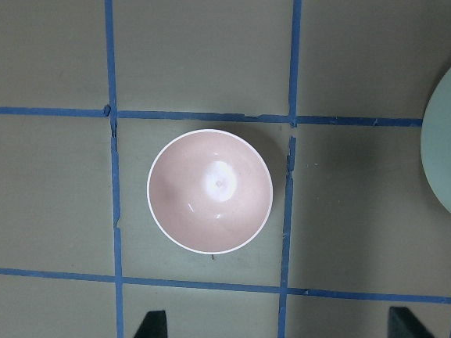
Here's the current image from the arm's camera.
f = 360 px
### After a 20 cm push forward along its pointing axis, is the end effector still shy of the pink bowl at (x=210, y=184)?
Yes

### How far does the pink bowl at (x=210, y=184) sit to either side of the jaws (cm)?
6.3 cm to the left, roughly.

